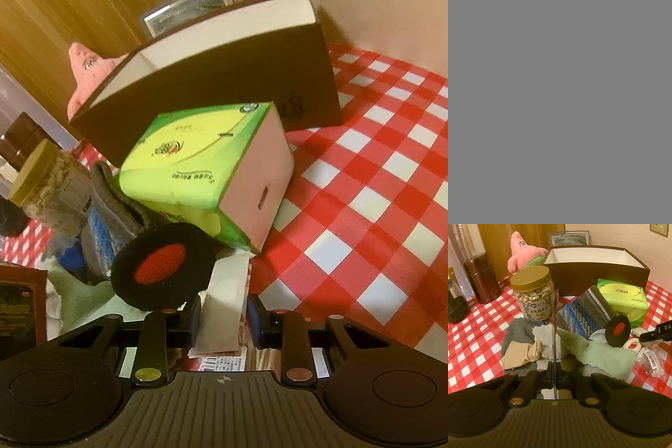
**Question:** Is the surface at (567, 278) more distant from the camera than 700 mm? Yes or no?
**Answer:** no

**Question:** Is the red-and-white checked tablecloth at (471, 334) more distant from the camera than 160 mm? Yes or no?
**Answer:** yes

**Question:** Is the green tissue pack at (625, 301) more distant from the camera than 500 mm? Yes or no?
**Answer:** no

